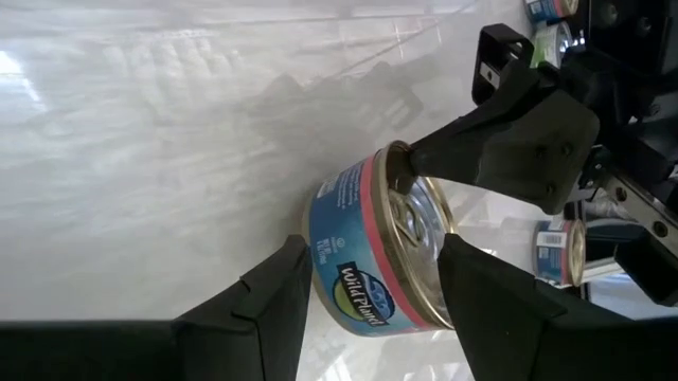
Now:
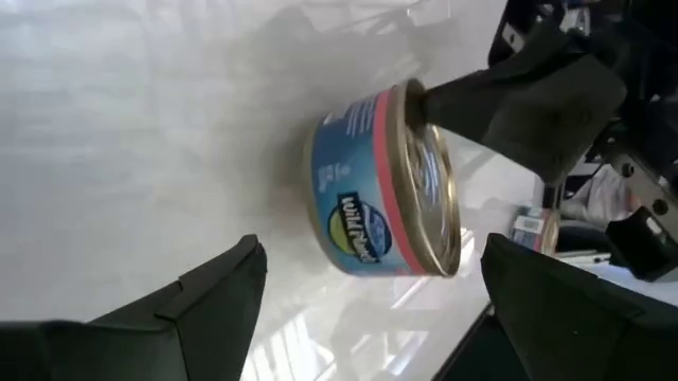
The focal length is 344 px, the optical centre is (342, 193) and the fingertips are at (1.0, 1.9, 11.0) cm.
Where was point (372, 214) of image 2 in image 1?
[371, 282]
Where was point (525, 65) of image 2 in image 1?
[503, 105]
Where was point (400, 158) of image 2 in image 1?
[388, 226]
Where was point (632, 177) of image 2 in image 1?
[627, 200]
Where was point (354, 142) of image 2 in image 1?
[345, 213]
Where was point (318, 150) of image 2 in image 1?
[314, 225]
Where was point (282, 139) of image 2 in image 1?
[283, 213]
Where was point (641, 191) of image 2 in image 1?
[638, 213]
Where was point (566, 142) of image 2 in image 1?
[554, 174]
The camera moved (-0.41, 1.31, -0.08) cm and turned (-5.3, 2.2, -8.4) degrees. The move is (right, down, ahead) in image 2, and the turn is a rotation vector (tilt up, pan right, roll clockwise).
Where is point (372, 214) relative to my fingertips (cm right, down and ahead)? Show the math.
In image 1: (371, 282)
Lens distortion: small
With the camera's turn undone = (371, 282) rotated by (5.3, -2.2, 8.4) degrees = (347, 251)
Disparity in y = 251 - 214 = 37 px
Pixels from centre = 251 - 193 = 58 px
Depth = (focal length * move down - pixels from centre * move ahead) / disparity = (344 * 1.31 - 58 * (-0.08)) / 37 = (450.64 - (-4.64)) / 37 = 455.28 / 37 = 12.3 cm
Right of the camera = (x - centre x) * depth / focal length = (372 - 342) * 12.3 / 344 = 1.1 cm
Down from the camera = (y - centre y) * depth / focal length = (214 - 193) * 12.3 / 344 = 0.8 cm
From the fingertips = (right, down, depth) - fingertips = (1.1, 0.8, 12.3) - (1.0, 1.9, 11.0) = (0.1, -1.1, 1.3) cm
Between the fingers? no
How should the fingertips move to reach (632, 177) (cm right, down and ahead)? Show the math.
In image 1: (627, 200)
Lens distortion: small
With the camera's turn undone = (627, 200) rotated by (5.3, -2.2, 8.4) degrees = (603, 208)
Disparity in y = 208 - 177 = 31 px
Pixels from centre = 208 - 193 = 15 px
Depth = (focal length * move down - pixels from centre * move ahead) / disparity = (344 * 1.31 - 15 * (-0.08)) / 31 = (450.64 - (-1.2)) / 31 = 451.84 / 31 = 14.6 cm
Right of the camera: about 12.5 cm
Down from the camera: about -0.7 cm
From the fingertips = (right, down, depth) - fingertips = (12.5, -0.7, 14.6) - (1.0, 1.9, 11.0) = (11.5, -2.6, 3.6) cm
Between the fingers? no
